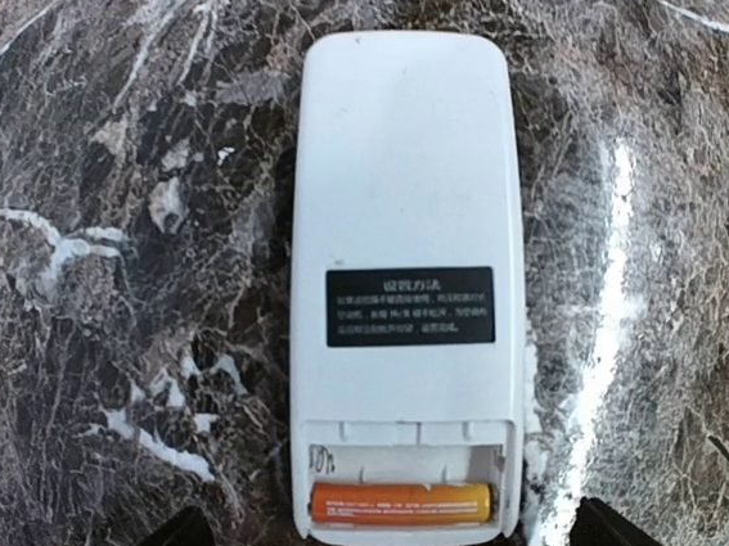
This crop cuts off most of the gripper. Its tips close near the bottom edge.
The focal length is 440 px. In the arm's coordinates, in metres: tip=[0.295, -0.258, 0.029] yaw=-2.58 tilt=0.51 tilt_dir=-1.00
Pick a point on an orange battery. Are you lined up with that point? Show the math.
Orange battery: at (364, 504)
Where the gripper would land: (394, 527)
Offset right in the picture ≈ -0.007 m
Offset up in the picture ≈ 0.006 m
Picture right, in the arm's axes = (cos(yaw), sin(yaw)) = (cos(-2.58), sin(-2.58)) = (-0.846, -0.533)
Picture up, in the arm's axes = (-sin(yaw), cos(yaw)) = (0.533, -0.846)
Move = offset right × picture right + offset up × picture up = -0.007 × (-0.846, -0.533) + 0.006 × (0.533, -0.846) = (0.009, -0.001) m
New position = tip + move = (0.295, -0.258) + (0.009, -0.001) = (0.304, -0.259) m
Length of the move = √(0.009² + (-0.001)²) = 0.009 m
Lined up (within 0.02 m)? 0.009 < 0.02, so yes
